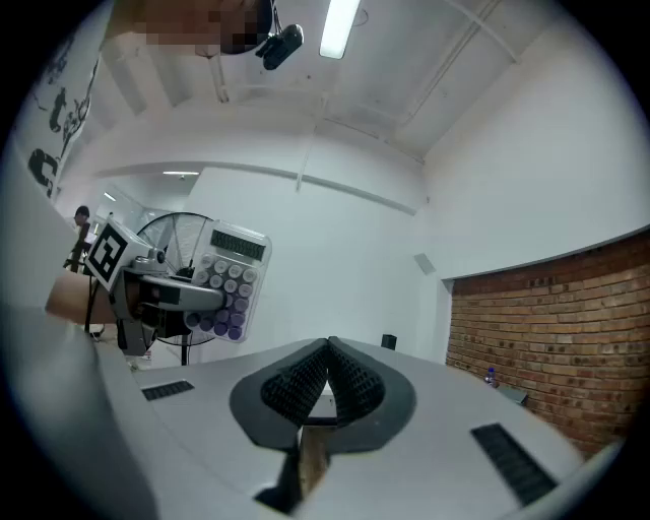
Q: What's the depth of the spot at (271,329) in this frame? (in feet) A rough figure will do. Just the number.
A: 4
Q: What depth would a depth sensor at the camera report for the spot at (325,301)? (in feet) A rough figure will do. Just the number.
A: 4
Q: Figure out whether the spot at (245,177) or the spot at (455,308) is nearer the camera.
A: spot at (455,308)
